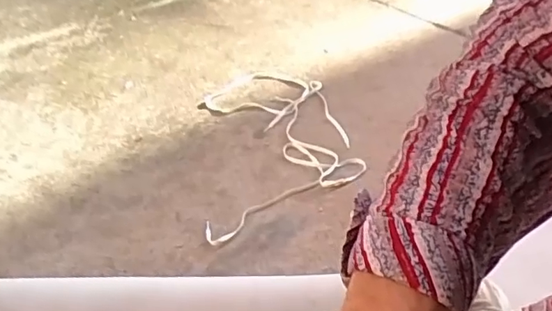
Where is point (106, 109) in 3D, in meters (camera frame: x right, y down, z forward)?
(-0.439, -0.120, 1.383)

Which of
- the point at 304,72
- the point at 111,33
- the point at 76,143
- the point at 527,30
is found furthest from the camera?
the point at 111,33

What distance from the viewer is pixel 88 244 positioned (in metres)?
0.95

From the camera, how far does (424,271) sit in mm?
228

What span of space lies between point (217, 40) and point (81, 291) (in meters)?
1.10

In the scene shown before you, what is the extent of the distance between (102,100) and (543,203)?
129.3 cm

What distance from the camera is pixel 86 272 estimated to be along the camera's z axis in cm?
90.8

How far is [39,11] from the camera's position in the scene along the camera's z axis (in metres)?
2.10

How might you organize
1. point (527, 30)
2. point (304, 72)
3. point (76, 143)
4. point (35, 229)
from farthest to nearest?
point (304, 72), point (76, 143), point (35, 229), point (527, 30)

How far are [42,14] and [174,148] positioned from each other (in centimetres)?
125.1

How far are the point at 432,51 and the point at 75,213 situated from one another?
1009 millimetres

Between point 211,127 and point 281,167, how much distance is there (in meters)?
0.23

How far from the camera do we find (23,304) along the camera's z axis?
2.543 ft

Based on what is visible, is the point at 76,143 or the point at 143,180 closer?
the point at 143,180

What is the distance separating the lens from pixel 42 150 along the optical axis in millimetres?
1255

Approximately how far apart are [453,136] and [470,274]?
2.54 inches

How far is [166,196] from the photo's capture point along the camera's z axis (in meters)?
1.05

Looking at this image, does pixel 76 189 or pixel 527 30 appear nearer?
pixel 527 30

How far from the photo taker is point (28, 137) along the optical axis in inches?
51.34

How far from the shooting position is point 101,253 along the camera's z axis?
3.054ft

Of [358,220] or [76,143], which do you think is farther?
[76,143]

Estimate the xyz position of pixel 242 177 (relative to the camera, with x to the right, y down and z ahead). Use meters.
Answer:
(-0.069, 0.045, 1.092)

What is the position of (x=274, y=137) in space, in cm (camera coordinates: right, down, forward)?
(-0.4, -4.0, 120.0)
